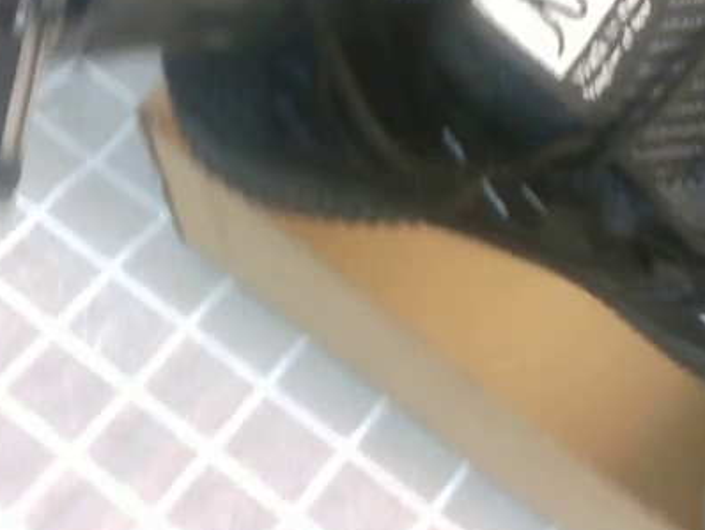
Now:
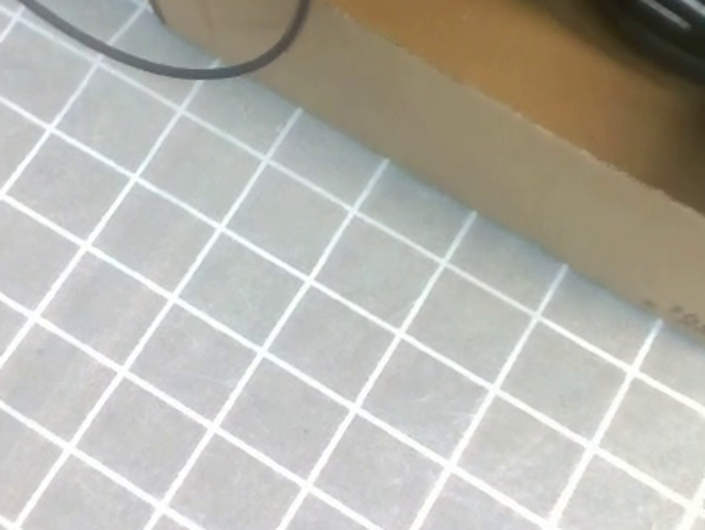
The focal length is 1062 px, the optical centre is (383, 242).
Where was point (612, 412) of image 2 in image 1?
out of view
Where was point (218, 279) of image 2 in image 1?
[197, 506]
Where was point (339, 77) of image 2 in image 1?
[347, 327]
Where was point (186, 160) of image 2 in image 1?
[185, 376]
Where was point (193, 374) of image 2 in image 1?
out of view
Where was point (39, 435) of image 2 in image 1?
out of view
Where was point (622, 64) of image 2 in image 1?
[628, 327]
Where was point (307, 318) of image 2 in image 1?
out of view
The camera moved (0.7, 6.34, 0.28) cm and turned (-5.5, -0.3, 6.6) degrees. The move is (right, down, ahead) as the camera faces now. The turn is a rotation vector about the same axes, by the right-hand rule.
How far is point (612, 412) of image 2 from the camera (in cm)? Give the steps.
Match in image 1: out of view, so can't triangulate
Depth by eye ≈ 46.6 cm
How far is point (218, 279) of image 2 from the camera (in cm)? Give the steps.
Match in image 1: (197, 506)
Lens distortion: small
Without the rotation = (197, 506) rotated by (5.5, 0.3, -6.6) degrees = (231, 419)
Shift in y = 419 - 279 = 140 px
Pixels from centre = 419 - 242 = 177 px
Depth = (focal length × move down - pixels from centre × move ahead) / shift = (1062 × 6.34 - 177 × 0.28) / 140 = (6733.08 - 49.56) / 140 = 6683.52 / 140 = 47.7 cm
